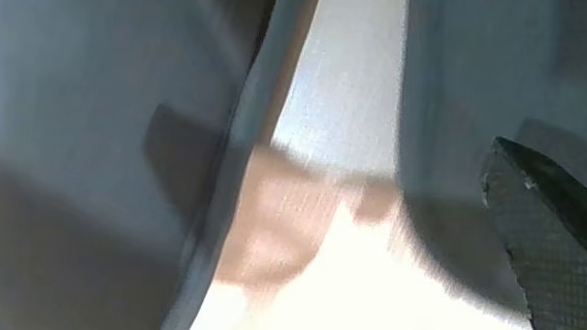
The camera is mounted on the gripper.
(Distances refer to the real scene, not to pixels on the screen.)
### How far is the spot at pixel (32, 78) located from the spot at pixel (98, 63)? Reply in plain English.
I'd say 1.9 cm.

### Work out how far the spot at pixel (142, 27) is from the camera's viewpoint. Reply in plain English.
About 16.9 cm.

### what's the real distance the spot at pixel (142, 27) to the spot at pixel (4, 192)
Reply in plain English.
Just about 5.9 cm.

### What distance is the spot at pixel (8, 108) from the camera at? Reply in plain English.
Approximately 16.9 cm.

### Depth to the spot at pixel (98, 63), please. Reply in plain English.
I'd estimate 16.9 cm.

### How far does the camera sit from the spot at pixel (32, 78)? Reply in plain English.
Approximately 16.8 cm.

### Looking at this photo, what's the depth of the spot at pixel (4, 192)? Reply in plain English.
About 17.2 cm from the camera.

